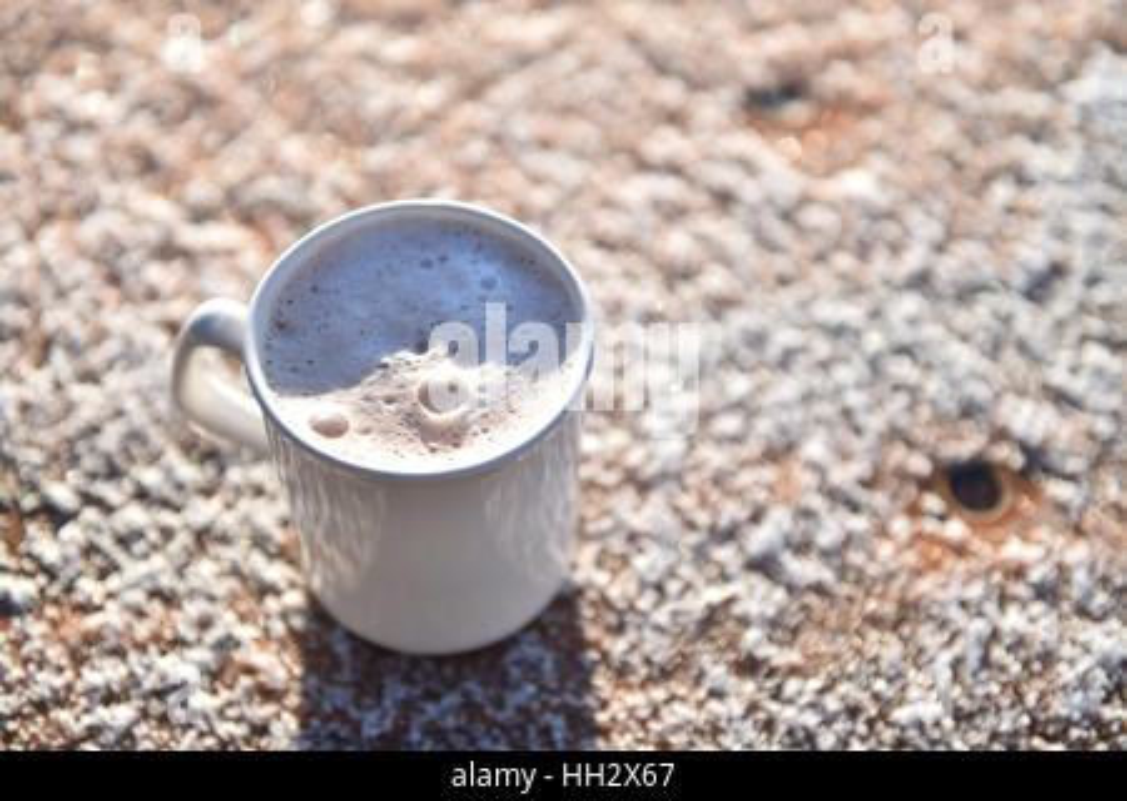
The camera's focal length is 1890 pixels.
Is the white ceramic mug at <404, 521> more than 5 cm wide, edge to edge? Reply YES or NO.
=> YES
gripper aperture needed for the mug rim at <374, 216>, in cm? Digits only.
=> 8.1
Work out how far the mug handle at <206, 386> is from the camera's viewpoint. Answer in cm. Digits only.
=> 48.1
